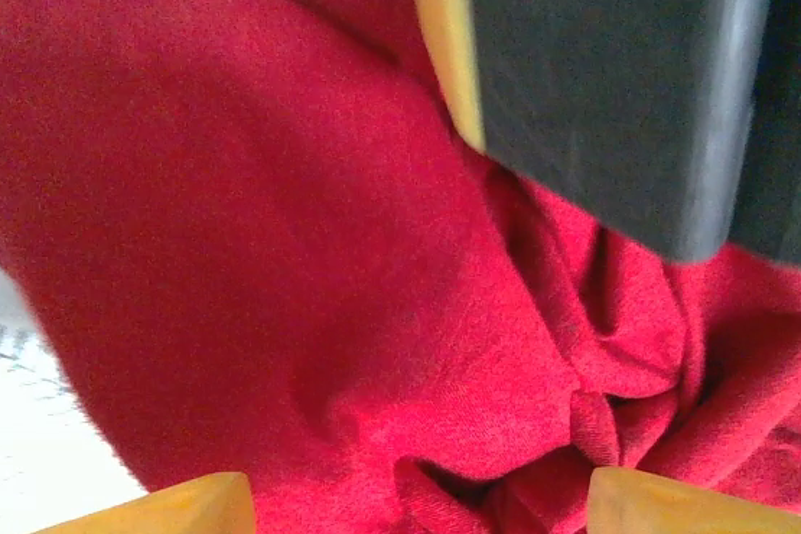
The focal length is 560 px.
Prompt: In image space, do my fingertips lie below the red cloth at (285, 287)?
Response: Yes.

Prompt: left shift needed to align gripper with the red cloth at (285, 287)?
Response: Yes.

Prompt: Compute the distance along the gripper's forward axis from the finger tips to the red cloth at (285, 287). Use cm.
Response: Around 5.4 cm.

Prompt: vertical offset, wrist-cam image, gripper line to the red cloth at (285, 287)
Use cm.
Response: 1.2 cm up.

